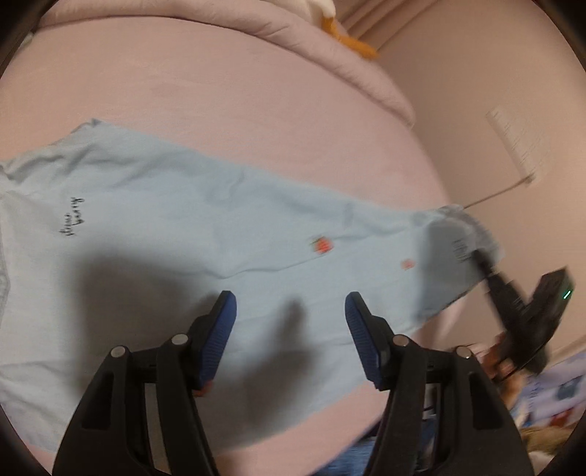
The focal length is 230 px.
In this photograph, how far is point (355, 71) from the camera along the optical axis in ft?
1.444

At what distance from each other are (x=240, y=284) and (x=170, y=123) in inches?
5.95

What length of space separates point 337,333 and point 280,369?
0.059 m

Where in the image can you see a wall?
(476, 110)

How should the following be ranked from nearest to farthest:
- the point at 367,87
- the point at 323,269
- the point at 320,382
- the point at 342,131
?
the point at 320,382, the point at 323,269, the point at 342,131, the point at 367,87

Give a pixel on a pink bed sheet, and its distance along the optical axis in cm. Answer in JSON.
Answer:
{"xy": [220, 103], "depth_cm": 19.8}

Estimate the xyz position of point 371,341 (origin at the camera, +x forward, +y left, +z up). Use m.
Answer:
(0.077, -0.029, -0.038)

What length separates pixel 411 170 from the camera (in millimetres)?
477

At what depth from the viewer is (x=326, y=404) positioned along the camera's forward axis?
142 mm

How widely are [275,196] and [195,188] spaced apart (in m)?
0.067

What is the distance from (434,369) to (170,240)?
0.149 meters

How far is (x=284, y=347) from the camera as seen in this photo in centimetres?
14.1

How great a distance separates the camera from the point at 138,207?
11.2 cm

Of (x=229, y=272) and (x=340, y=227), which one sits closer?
(x=229, y=272)

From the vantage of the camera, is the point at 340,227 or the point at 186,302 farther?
the point at 340,227

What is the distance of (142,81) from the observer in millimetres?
146

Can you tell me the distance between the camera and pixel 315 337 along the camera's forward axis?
0.517ft

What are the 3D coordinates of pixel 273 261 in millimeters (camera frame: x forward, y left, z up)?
(161, 17, -13)

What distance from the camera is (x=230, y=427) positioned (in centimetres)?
9.7

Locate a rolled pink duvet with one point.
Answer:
(330, 48)
